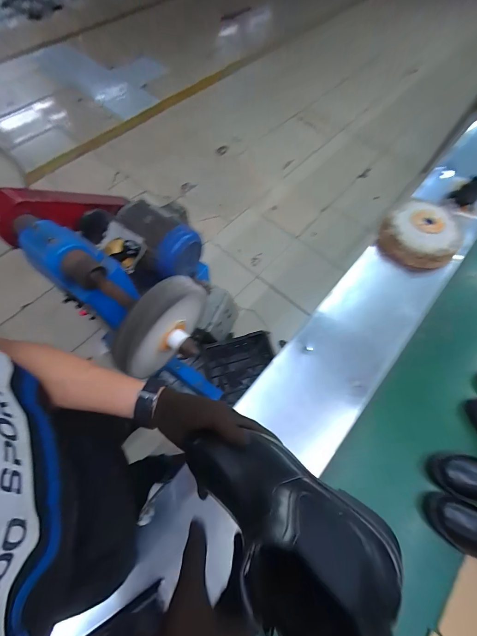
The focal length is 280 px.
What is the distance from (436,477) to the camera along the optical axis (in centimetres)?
60.1

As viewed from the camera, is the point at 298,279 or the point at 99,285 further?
the point at 298,279

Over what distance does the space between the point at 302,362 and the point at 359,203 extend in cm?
144.8

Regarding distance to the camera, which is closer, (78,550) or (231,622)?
(231,622)

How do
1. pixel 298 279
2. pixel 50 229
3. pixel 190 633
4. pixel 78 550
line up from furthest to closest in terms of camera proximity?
pixel 298 279 → pixel 50 229 → pixel 78 550 → pixel 190 633

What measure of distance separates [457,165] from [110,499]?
5.211 ft

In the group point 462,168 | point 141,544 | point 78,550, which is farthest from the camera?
point 462,168

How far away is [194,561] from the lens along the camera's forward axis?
10.93 inches

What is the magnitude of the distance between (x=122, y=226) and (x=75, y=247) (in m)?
0.251

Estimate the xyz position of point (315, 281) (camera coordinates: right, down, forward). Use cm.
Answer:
(47.0, -22.0, 167.7)

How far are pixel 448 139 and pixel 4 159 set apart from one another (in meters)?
2.329

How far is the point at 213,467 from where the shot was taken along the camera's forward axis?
340mm

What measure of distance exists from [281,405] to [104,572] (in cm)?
42.6

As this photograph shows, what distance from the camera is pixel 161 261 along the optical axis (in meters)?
1.007

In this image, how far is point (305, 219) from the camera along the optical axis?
1917 millimetres

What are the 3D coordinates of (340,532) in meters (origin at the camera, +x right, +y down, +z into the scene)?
(0.092, 0.193, 0.249)

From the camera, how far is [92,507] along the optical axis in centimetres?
43.1

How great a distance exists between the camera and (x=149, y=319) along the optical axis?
564 mm

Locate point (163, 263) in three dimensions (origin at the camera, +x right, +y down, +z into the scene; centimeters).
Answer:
(-27.9, -20.2, 101.9)

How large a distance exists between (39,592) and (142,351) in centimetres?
37.2

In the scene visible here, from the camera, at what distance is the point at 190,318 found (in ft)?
2.101

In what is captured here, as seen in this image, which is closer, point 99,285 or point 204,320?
point 99,285

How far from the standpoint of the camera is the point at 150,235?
3.143 feet
